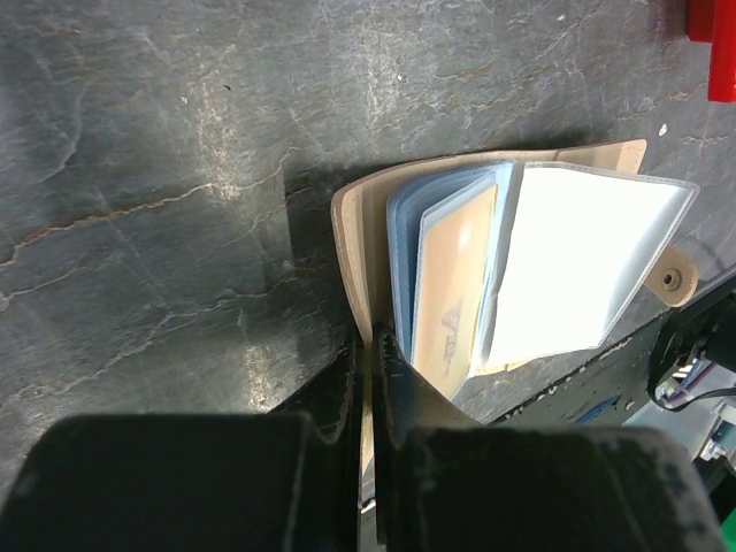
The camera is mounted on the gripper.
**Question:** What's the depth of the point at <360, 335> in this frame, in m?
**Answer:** 0.130

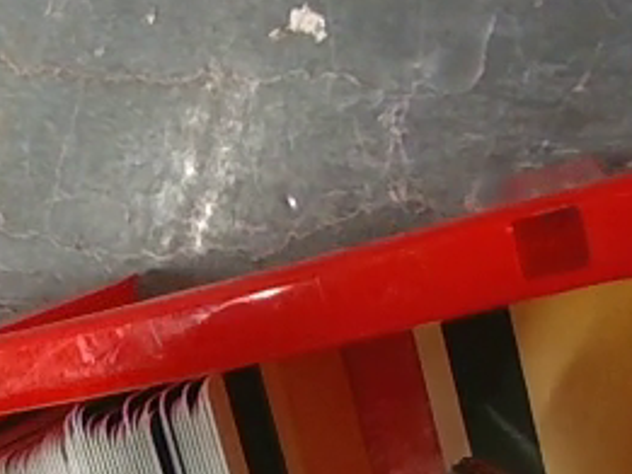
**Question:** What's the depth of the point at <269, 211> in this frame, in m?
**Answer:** 0.193

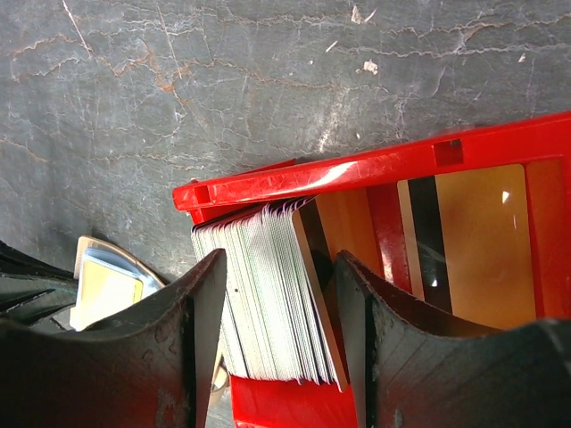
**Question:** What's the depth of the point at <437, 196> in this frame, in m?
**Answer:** 0.150

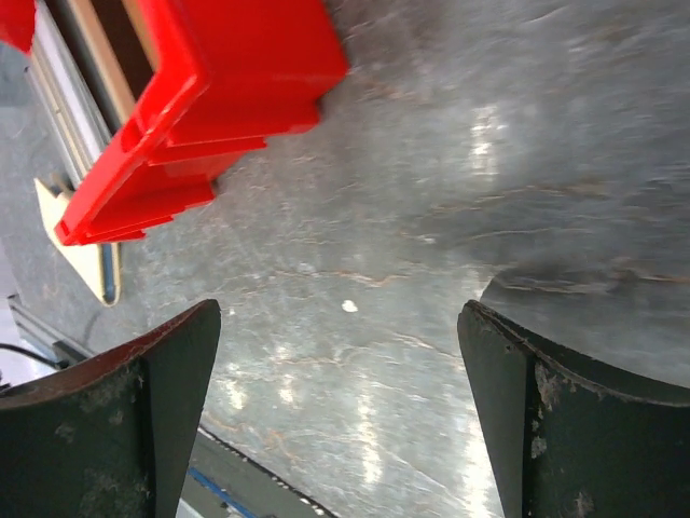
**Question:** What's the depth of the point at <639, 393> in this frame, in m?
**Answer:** 0.070

